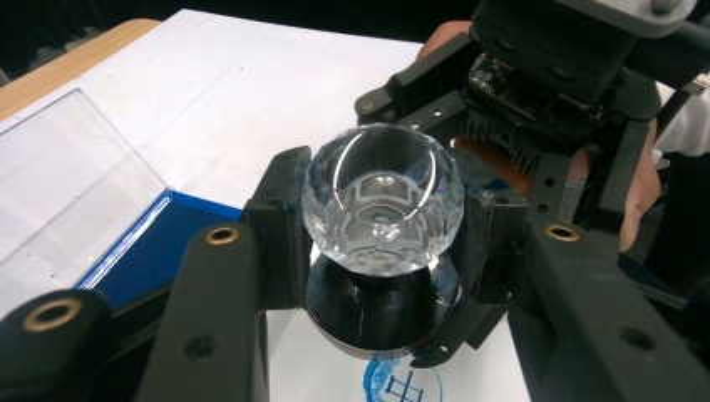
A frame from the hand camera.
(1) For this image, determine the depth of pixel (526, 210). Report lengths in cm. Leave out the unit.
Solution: 7.7
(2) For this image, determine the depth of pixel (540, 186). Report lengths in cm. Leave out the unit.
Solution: 12.4
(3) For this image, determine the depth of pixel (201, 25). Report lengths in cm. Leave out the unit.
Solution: 49.4
